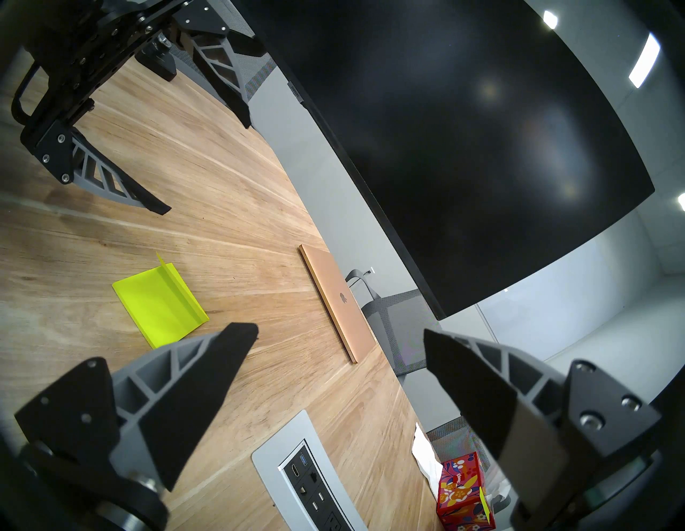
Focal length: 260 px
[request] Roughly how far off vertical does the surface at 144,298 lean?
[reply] 88°.
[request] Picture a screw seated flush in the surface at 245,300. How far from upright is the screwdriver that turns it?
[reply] 0°.
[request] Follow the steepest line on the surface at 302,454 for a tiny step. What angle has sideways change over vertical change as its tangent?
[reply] 89°.
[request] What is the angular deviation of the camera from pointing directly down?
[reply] 75°.
